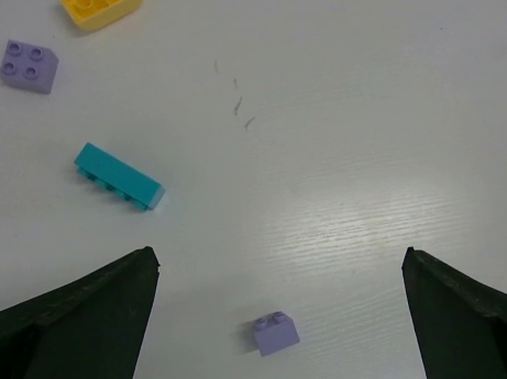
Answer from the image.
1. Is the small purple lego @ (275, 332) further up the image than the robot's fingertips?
No.
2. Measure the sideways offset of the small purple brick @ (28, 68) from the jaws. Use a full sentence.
For the fingers to line up with the small purple brick @ (28, 68), the hand should shift 200 mm left.
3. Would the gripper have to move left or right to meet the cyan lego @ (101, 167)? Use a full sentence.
The cyan lego @ (101, 167) lies to the gripper's left.
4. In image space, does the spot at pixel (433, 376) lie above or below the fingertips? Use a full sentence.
In the photo, the spot at pixel (433, 376) is below the fingertips.
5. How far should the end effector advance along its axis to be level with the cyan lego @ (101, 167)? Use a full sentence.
The fingertips would come level with the cyan lego @ (101, 167) after a forward move of 150 mm.
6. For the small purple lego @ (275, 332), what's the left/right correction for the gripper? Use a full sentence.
The off-center distance of the small purple lego @ (275, 332) from the gripper centerline is 10 mm left.
